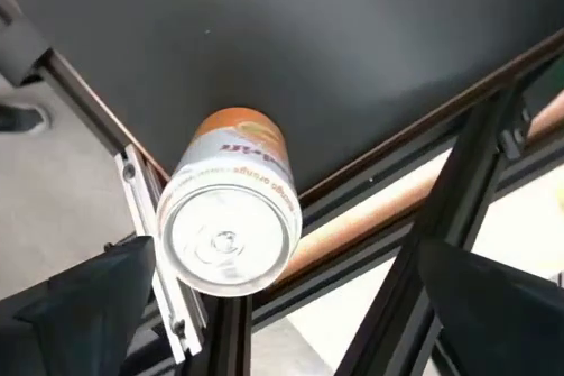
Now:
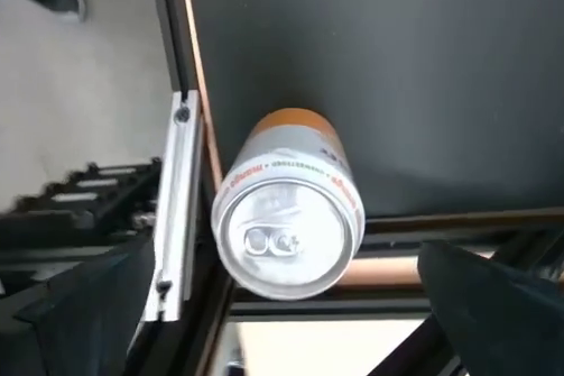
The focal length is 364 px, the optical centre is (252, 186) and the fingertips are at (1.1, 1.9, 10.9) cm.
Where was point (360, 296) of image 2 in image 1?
[364, 246]
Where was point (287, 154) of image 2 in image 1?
[189, 169]
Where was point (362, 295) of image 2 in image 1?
[365, 244]
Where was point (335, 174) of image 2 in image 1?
[237, 164]
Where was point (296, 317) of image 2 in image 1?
[314, 295]
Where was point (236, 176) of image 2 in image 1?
[159, 210]
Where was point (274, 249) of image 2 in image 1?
[222, 253]
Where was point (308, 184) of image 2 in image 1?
[214, 187]
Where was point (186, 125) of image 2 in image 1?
[136, 178]
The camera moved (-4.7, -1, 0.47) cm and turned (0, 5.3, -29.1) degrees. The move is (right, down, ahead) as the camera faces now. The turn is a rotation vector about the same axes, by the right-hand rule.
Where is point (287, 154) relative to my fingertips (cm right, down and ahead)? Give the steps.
Same point in image 1: (189, 169)
Lens distortion: small
Corrected for the turn = (189, 169) rotated by (0, -5.3, 29.1) degrees = (172, 131)
Parallax in x = 172 - 287 = -115 px
Pixels from centre = 172 - 252 = -80 px
Depth = (focal length * move right - pixels from centre * move ahead) / parallax = (364 * (-4.7) - (-80) * 0.47) / (-115) = (-1710.8 - (-37.6)) / (-115) = -1673.2 / (-115) = 14.5 cm
Right of the camera = (x - centre x) * depth / focal length = (287 - 252) * 14.5 / 364 = 1.4 cm
Down from the camera = (y - centre y) * depth / focal length = (154 - 186) * 14.5 / 364 = -1.3 cm
Offset = (right, down, depth) - fingertips = (1.4, -1.3, 14.5) - (1.1, 1.9, 10.9) = (0.3, -3.2, 3.6) cm
Would closing now pinch that exact spot? no
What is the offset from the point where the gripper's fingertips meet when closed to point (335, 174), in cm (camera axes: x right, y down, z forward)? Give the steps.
Same point in image 1: (237, 164)
Lens distortion: small
Corrected for the turn = (237, 164) rotated by (0, -5.3, 29.1) degrees = (217, 151)
Parallax in x = 217 - 335 = -118 px
Pixels from centre = 217 - 252 = -35 px
Depth = (focal length * move right - pixels from centre * move ahead) / parallax = (364 * (-4.7) - (-35) * 0.47) / (-118) = (-1710.8 - (-16.45)) / (-118) = -1694.35 / (-118) = 14.4 cm
Right of the camera = (x - centre x) * depth / focal length = (335 - 252) * 14.4 / 364 = 3.3 cm
Down from the camera = (y - centre y) * depth / focal length = (174 - 186) * 14.4 / 364 = -0.5 cm
Offset = (right, down, depth) - fingertips = (3.3, -0.5, 14.4) - (1.1, 1.9, 10.9) = (2.2, -2.4, 3.5) cm
Would closing now pinch that exact spot? no
